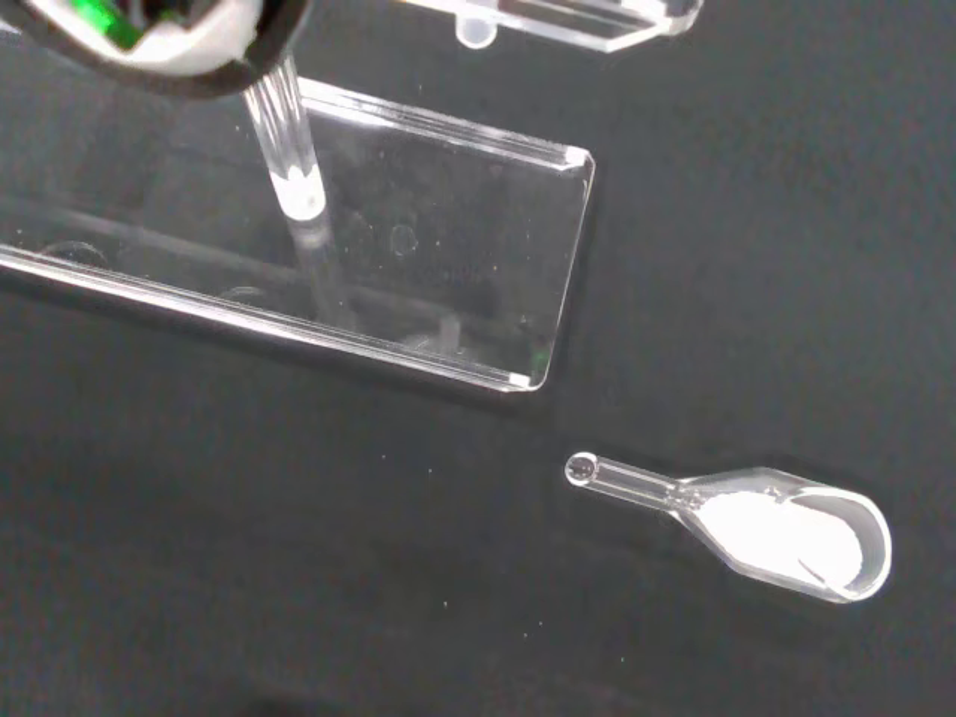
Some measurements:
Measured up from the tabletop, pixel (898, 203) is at 0cm.
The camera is 31cm above the tabletop.
